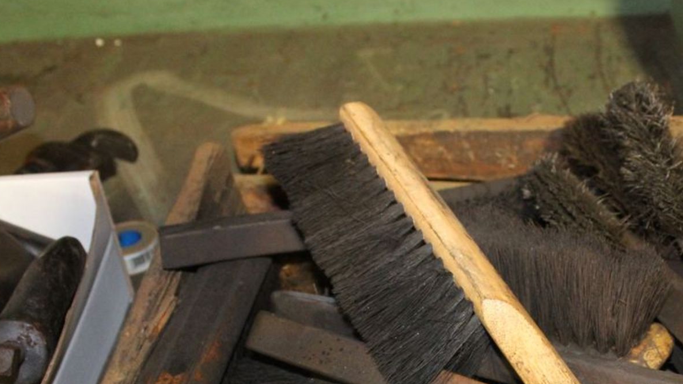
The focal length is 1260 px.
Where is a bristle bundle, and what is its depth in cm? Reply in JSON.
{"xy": [377, 262], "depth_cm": 69.0}
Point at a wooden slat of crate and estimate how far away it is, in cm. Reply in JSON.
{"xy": [502, 141], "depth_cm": 86.1}
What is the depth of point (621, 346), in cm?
65.1
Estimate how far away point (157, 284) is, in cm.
75.8
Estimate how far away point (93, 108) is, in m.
1.13
